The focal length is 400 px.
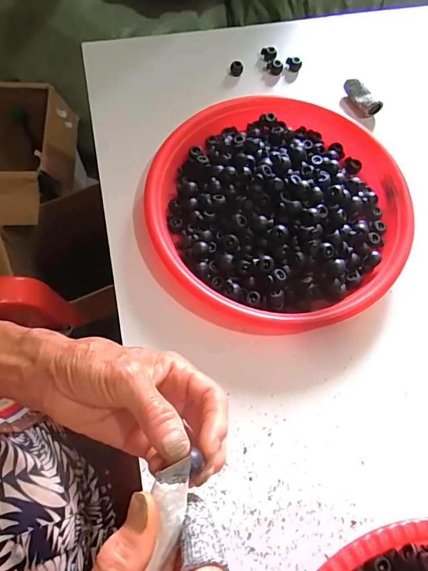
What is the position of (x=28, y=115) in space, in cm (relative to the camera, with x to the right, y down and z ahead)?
(-38.4, -35.2, 83.1)

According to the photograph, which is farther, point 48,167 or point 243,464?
point 48,167

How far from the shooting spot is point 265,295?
0.355m

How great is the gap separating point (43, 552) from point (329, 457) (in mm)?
229

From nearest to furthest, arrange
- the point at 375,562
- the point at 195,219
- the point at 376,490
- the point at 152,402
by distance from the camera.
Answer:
the point at 152,402
the point at 375,562
the point at 376,490
the point at 195,219

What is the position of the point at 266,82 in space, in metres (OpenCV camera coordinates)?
(0.063, -0.244, 0.483)

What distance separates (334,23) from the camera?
54.0cm

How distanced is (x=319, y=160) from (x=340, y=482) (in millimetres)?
302

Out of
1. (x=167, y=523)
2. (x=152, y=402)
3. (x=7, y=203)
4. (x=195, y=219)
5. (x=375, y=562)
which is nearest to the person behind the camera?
(x=167, y=523)

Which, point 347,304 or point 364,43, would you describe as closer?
point 347,304

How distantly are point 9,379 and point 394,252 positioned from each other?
336mm

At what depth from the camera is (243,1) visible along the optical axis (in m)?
0.765

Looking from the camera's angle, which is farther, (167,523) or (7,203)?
(7,203)

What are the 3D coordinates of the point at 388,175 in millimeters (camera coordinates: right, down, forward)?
(177, -112, 407)

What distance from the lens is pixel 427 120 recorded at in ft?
2.046

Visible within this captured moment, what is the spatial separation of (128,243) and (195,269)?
20.7 cm

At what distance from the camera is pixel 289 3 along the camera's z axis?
28.61 inches

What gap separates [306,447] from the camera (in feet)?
1.098

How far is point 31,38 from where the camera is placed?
2.455 ft

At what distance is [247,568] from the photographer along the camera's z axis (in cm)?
30.2

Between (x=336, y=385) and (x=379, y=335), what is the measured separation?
0.063 metres

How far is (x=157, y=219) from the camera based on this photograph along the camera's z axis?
36.4 cm

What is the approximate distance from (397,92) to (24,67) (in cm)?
70.2
